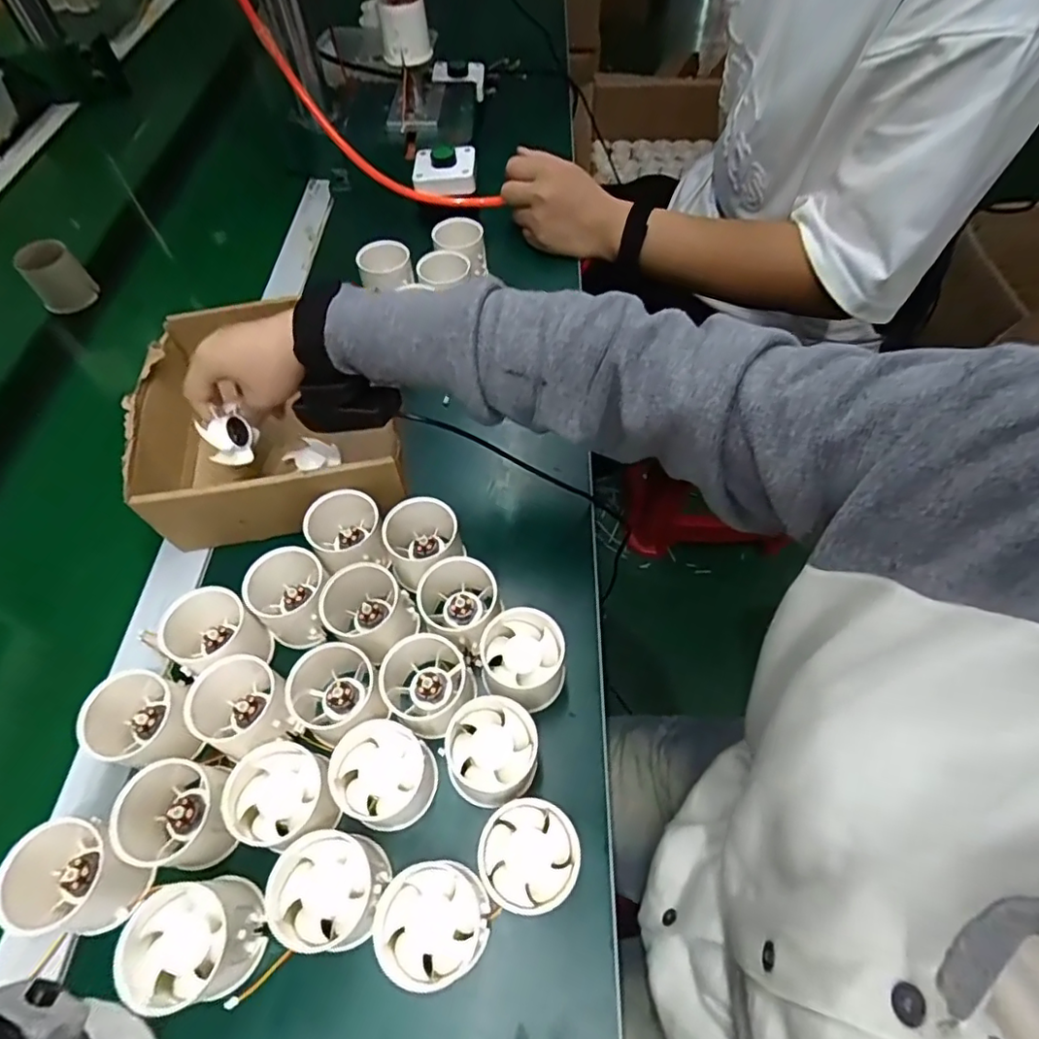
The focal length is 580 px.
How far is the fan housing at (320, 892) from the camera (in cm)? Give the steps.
Edges: (268, 878), (392, 878)
Physical span ≈ 6.6 cm
Span in pixels = 392 - 268 = 124 px
Depth = focal length · physical span / span in pixels = 580 · 6.6 / 124 = 30.9 cm
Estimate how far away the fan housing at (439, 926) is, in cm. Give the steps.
Edges: (431, 860), (431, 993)
Physical span ≈ 7.1 cm
Span in pixels = 993 - 860 = 133 px
Depth = focal length · physical span / span in pixels = 580 · 7.1 / 133 = 31.0 cm
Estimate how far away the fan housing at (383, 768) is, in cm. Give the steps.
Edges: (386, 718), (386, 832)
Physical span ≈ 6.8 cm
Span in pixels = 832 - 718 = 114 px
Depth = focal length · physical span / span in pixels = 580 · 6.8 / 114 = 34.6 cm
